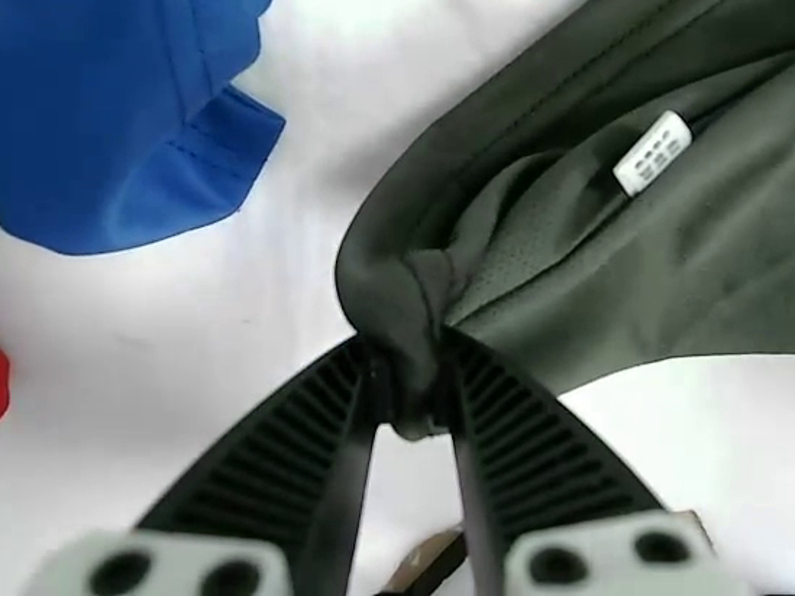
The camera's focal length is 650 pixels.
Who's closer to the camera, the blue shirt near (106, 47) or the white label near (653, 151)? I'd say the blue shirt.
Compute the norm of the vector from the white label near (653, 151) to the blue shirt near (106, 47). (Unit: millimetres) 116 mm or so.
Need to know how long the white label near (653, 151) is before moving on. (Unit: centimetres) It measures roughly 2 cm.
